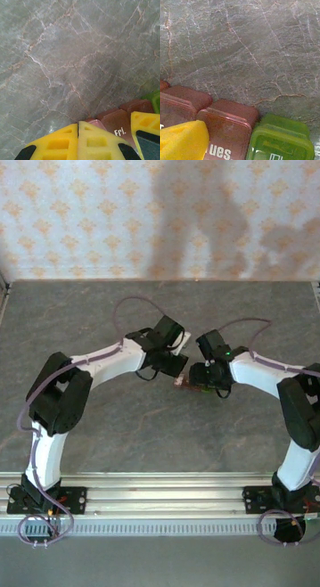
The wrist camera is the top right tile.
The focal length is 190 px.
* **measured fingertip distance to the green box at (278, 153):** 1.3 cm.
